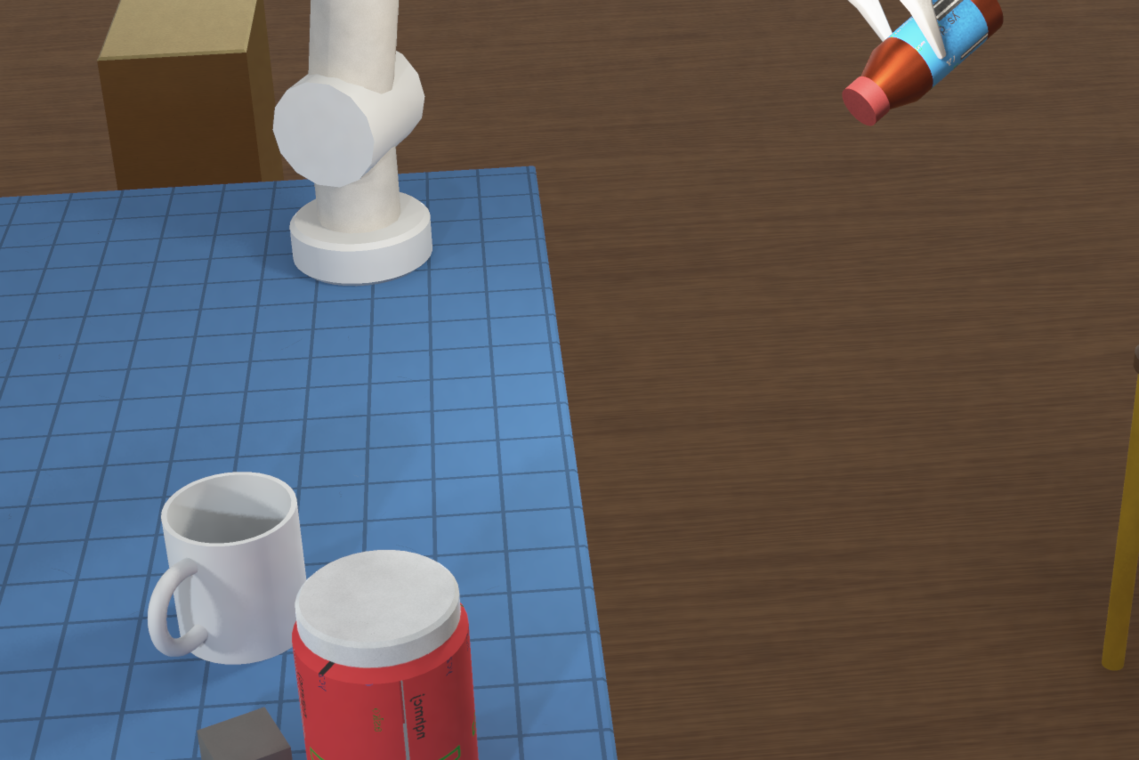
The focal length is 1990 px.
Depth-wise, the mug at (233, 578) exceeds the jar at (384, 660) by seventeen centimetres.
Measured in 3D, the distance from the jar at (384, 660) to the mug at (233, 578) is nineteen centimetres.
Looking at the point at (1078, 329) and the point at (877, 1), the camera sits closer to the point at (877, 1).
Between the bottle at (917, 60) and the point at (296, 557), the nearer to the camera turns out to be the point at (296, 557).
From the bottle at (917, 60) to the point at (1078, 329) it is two hundred seventeen centimetres.
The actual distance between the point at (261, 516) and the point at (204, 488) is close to four centimetres.
